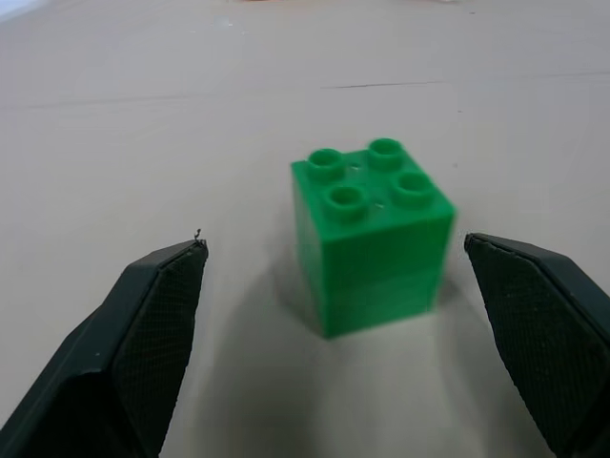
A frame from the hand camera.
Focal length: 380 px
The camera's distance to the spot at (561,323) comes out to 6 cm.
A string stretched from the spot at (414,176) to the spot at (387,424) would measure 6 cm.
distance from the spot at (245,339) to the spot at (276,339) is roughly 1 cm
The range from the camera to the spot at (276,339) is 11 cm.
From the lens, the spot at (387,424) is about 9 cm away.
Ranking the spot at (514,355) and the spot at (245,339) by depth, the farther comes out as the spot at (245,339).
